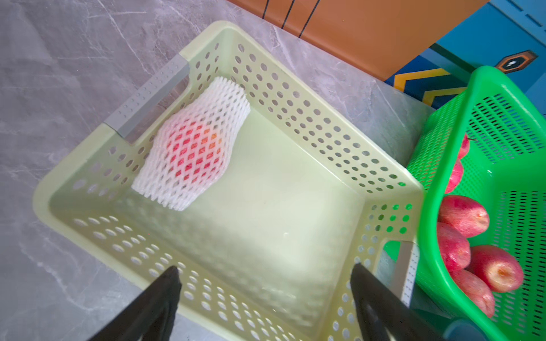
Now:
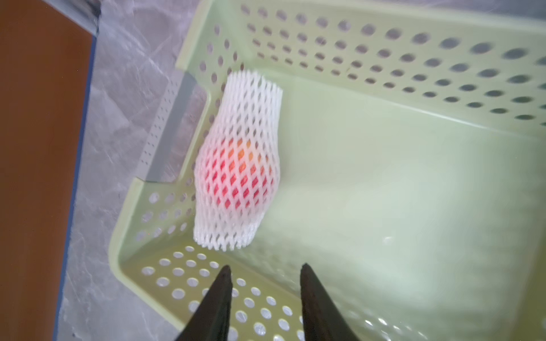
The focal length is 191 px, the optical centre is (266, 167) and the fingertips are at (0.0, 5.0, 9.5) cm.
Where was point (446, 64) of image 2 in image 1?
[333, 138]
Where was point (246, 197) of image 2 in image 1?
[205, 168]
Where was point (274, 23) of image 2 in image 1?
[256, 67]
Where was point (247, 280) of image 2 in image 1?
[160, 247]
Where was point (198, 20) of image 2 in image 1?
[210, 33]
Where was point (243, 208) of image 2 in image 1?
[199, 176]
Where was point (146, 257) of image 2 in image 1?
[72, 209]
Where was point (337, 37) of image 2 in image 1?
[289, 98]
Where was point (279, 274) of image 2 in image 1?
[190, 247]
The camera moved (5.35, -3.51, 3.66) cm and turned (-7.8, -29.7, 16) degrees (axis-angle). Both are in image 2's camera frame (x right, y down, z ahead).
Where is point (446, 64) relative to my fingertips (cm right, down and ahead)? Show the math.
Match in image 1: (333, 138)
Lens distortion: small
Corrected for the turn = (333, 138) rotated by (7.8, 29.7, -16) degrees = (469, 47)
Parallax in x = 469 - 446 = 23 px
Pixels from centre = 469 - 266 = 203 px
Depth = (focal length × move right - pixels from centre × move ahead) / parallax = (191 × 5.35 - 203 × 3.66) / 23 = (1021.85 - 742.98) / 23 = 278.87 / 23 = 12.1 cm
Right of the camera ≈ 11.4 cm
Down from the camera ≈ -6.2 cm
Offset = (right, down, depth) - fingertips = (11.4, -6.2, 12.1) - (0.0, 5.0, 9.5) = (11.4, -11.2, 2.6) cm
Would the fingertips close on that exact spot? no
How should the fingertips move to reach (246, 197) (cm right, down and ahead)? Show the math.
Match in image 1: (205, 168)
Lens distortion: small
Corrected for the turn = (205, 168) rotated by (7.8, 29.7, -16) degrees = (304, 145)
Parallax in x = 304 - 246 = 58 px
Pixels from centre = 304 - 266 = 38 px
Depth = (focal length × move right - pixels from centre × move ahead) / parallax = (191 × 5.35 - 38 × 3.66) / 58 = (1021.85 - 139.08) / 58 = 882.77 / 58 = 15.2 cm
Right of the camera ≈ -1.7 cm
Down from the camera ≈ 2.2 cm
Offset = (right, down, depth) - fingertips = (-1.7, 2.2, 15.2) - (0.0, 5.0, 9.5) = (-1.7, -2.8, 5.7) cm
Would the fingertips close on that exact spot? no
